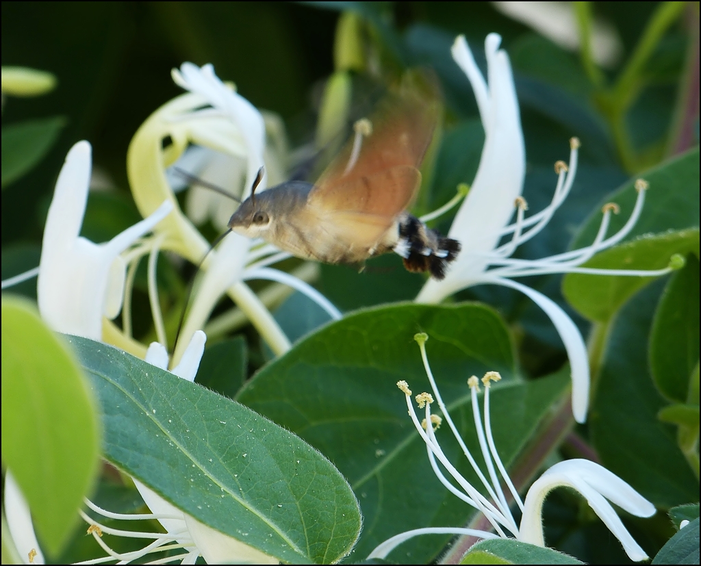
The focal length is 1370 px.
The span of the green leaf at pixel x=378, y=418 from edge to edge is 3.7 centimetres.
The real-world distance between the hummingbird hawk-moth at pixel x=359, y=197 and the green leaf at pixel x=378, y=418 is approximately 3.5 centimetres.
